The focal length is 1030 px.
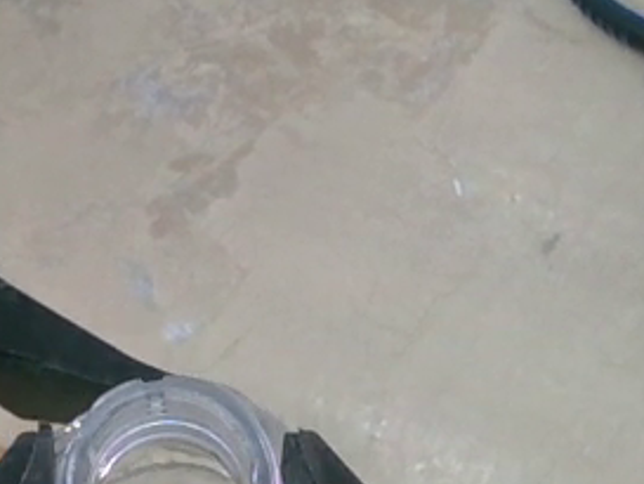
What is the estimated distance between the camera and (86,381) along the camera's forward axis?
238 mm

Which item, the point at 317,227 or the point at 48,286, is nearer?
the point at 317,227

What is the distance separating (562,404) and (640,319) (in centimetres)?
4.8

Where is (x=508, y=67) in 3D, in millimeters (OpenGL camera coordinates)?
(89, 85, -511)

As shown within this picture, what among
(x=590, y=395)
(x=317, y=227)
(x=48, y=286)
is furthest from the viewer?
(x=48, y=286)

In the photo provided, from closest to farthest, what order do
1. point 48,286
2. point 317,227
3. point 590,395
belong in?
point 590,395 → point 317,227 → point 48,286

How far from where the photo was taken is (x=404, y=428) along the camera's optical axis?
47.0 cm

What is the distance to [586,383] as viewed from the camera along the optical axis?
0.446 meters

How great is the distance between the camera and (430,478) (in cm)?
45.8

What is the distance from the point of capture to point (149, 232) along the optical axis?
0.564 metres

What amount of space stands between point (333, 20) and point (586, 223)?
18.3 cm

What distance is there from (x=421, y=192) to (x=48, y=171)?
23.9 centimetres

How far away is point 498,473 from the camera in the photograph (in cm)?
44.7

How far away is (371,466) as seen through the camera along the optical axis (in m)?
0.470

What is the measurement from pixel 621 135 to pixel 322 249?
149 mm

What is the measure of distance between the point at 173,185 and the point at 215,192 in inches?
1.16

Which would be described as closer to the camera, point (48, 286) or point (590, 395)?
point (590, 395)

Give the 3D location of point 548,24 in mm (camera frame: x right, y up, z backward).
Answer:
(108, 105, -511)

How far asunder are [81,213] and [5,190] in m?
0.065

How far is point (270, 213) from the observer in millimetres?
538

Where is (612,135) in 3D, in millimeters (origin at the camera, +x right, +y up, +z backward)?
(128, 48, -479)

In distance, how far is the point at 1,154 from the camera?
634mm
